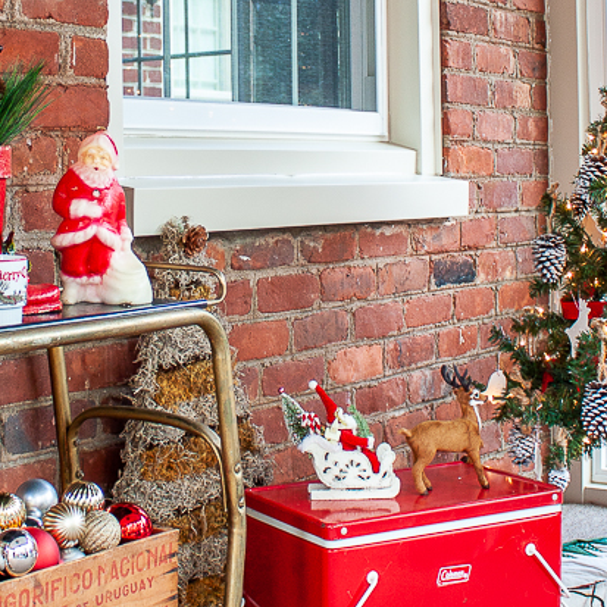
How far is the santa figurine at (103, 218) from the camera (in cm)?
166.4
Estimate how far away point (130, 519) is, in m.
1.792
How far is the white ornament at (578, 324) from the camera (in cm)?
323.8
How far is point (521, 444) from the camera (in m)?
2.631
